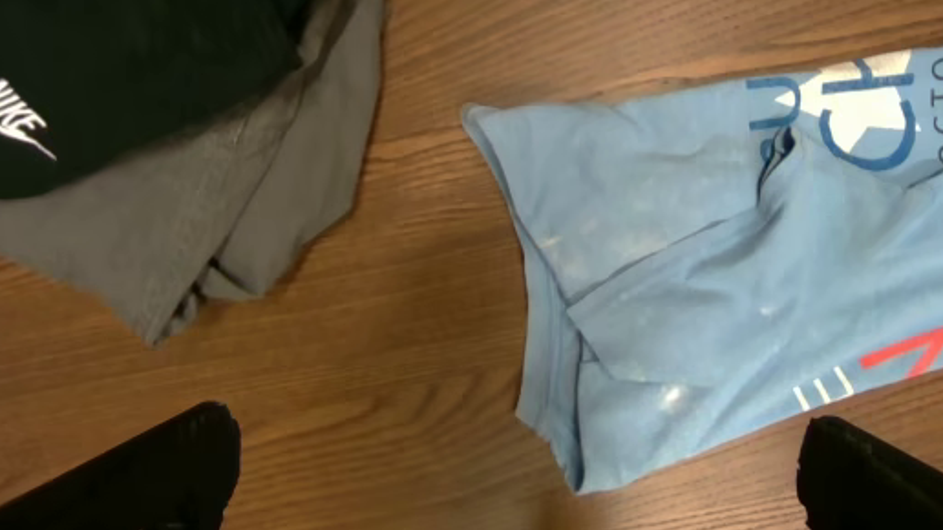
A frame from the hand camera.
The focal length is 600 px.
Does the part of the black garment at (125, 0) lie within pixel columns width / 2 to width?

no

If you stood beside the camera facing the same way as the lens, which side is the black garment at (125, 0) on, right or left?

left

